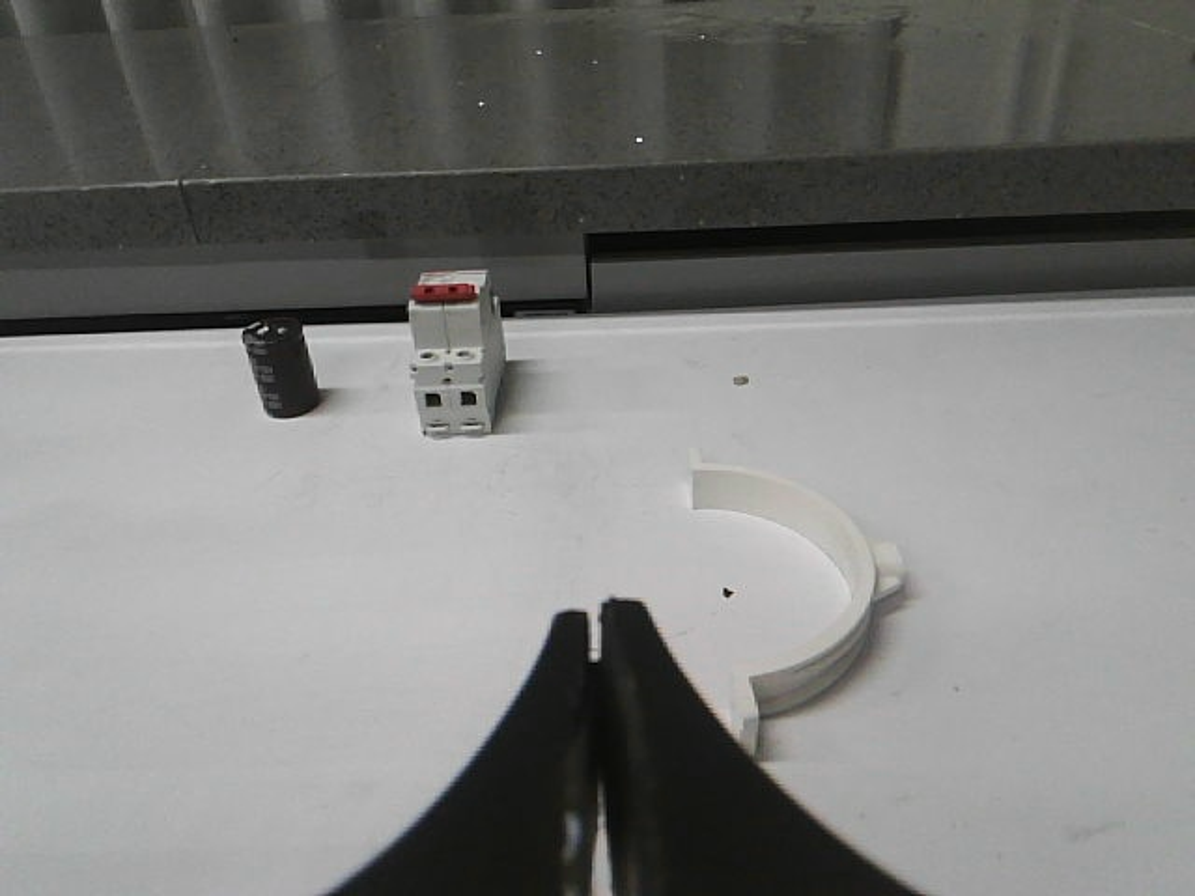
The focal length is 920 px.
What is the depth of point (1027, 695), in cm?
31.1
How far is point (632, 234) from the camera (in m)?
0.574
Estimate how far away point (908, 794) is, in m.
0.281
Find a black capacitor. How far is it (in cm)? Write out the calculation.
Location: (275, 344)
Edges: (269, 320), (294, 414)
Span in the image = sqrt((294 - 269)^2 + (414 - 320)^2) = 97 px
True span: about 5.0 cm
Depth = focal length * true span / span in the image = 920 * 5.0 / 97 = 47.4 cm
